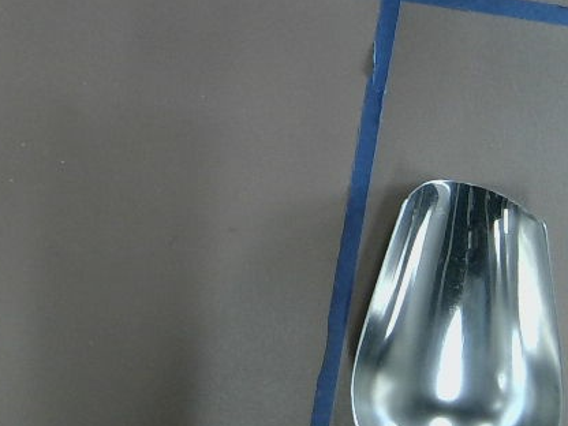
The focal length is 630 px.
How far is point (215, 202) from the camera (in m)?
0.332
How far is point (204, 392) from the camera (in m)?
0.333
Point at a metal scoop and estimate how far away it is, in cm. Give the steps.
Pixel: (458, 373)
Endpoints: (366, 318), (555, 318)
Size in the image = 555 - 366 = 189 px
Actual size ~ 9.1 cm
Distance = focal length * actual size / size in the image = 630 * 9.1 / 189 = 30.3 cm
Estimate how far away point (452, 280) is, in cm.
31.1
